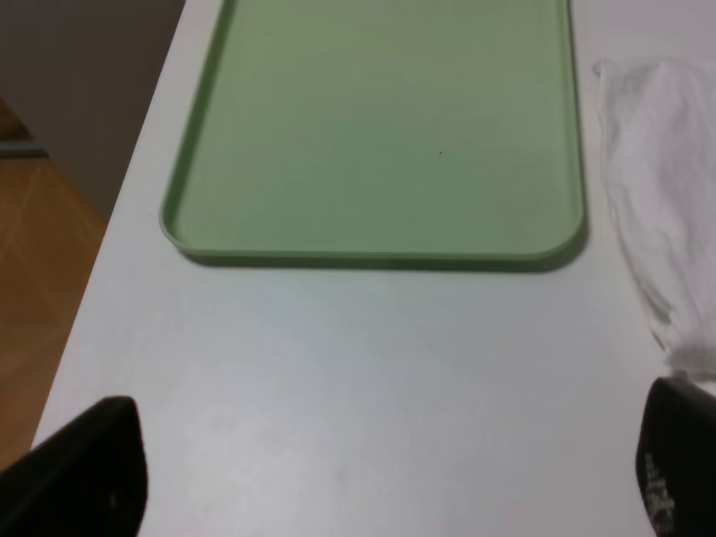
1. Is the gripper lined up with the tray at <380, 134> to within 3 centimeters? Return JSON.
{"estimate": true}
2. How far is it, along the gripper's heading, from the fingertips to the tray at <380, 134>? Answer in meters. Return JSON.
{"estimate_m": 0.341}
